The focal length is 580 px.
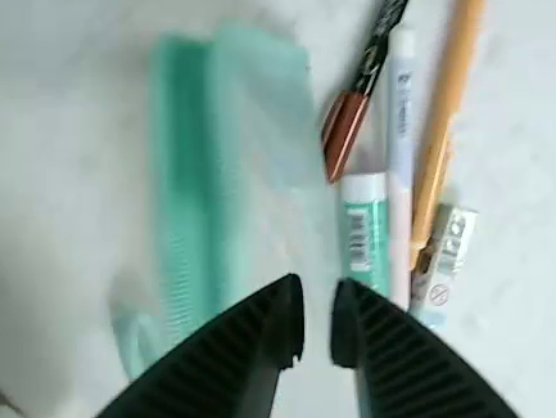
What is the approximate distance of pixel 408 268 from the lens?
26.9 centimetres

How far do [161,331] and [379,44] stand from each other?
0.522 ft

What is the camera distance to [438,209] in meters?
0.278

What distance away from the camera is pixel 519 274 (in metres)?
0.300

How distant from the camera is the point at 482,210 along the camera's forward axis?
0.289 metres

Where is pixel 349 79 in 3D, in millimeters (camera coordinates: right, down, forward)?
(33, -59, 262)

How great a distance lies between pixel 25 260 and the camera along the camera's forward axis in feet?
0.776

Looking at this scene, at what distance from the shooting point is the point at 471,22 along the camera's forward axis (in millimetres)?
271

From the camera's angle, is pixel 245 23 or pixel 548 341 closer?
pixel 245 23

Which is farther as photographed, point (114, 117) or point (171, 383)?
point (114, 117)

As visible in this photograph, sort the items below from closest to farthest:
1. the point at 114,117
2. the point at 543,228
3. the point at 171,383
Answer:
the point at 171,383, the point at 114,117, the point at 543,228

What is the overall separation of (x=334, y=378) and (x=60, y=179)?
0.494 feet

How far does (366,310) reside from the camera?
0.121 meters

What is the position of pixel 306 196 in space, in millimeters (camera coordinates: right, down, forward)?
(13, -6, 263)

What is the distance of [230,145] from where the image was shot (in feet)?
0.826

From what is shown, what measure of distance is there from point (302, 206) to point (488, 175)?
3.98 inches

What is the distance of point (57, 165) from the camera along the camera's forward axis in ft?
0.774

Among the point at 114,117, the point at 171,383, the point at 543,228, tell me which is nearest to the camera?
the point at 171,383

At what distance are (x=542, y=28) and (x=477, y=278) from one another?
132 mm

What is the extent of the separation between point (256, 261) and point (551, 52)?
0.186 m

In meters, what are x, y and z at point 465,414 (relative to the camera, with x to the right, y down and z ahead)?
(0.028, 0.031, 0.084)

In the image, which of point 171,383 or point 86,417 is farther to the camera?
point 86,417

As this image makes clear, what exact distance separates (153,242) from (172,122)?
50 millimetres
